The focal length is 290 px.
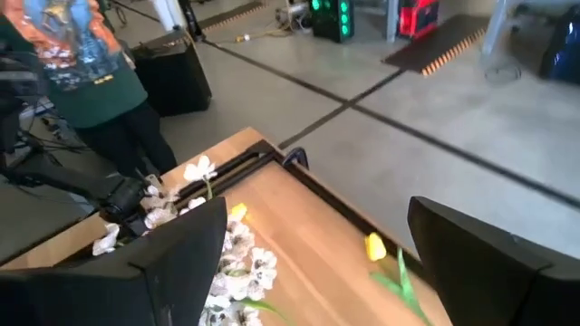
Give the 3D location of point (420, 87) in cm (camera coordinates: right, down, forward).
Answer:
(109.6, -61.7, 243.8)

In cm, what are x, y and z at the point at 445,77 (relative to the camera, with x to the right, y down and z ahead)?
(131.9, -71.0, 247.0)

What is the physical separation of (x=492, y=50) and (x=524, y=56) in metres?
0.256

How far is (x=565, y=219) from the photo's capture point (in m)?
1.404

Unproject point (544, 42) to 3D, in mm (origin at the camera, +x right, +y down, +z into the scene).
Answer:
(2246, -1051, 2573)

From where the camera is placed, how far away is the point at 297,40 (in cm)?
366.4

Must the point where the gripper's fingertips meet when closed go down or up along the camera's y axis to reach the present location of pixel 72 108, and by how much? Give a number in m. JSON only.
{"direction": "up", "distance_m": 0.250}

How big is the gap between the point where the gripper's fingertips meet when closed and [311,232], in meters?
0.533

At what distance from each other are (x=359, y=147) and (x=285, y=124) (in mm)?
657

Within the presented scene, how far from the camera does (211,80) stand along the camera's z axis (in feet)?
10.680

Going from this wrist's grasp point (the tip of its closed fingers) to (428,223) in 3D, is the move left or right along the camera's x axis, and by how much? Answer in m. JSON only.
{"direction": "right", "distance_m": 0.035}

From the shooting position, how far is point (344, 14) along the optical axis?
3271 millimetres

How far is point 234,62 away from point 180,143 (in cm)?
148.0

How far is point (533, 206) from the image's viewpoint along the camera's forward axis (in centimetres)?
148.4

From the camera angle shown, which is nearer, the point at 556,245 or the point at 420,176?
the point at 556,245

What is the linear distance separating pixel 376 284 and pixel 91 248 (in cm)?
62.7

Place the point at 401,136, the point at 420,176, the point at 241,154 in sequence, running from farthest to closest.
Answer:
the point at 401,136, the point at 420,176, the point at 241,154

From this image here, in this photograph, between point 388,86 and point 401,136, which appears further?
point 388,86

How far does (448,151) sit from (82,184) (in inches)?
75.25

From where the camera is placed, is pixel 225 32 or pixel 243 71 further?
pixel 225 32

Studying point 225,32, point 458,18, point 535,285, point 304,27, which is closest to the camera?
point 535,285

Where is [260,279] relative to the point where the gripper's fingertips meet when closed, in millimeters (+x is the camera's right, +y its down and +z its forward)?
(-31, 69, 109)

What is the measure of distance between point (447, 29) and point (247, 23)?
9.125 feet

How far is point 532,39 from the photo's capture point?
261.7cm

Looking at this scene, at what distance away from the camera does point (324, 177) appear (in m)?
1.899

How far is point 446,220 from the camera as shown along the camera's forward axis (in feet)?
0.285

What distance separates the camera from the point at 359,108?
2374mm
